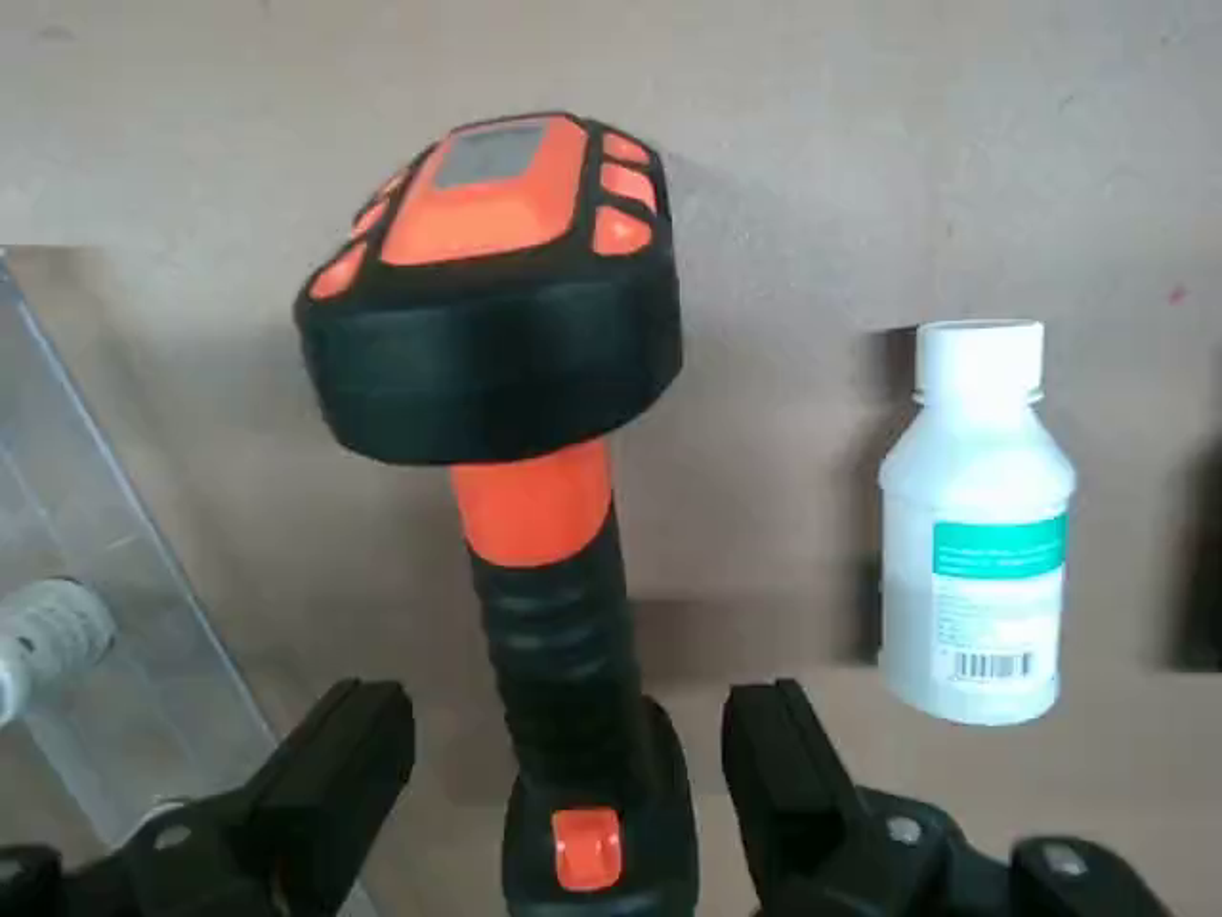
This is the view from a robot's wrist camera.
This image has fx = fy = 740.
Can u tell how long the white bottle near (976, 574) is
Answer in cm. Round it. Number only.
10
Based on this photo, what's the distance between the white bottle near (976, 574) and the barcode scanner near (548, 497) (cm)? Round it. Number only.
11
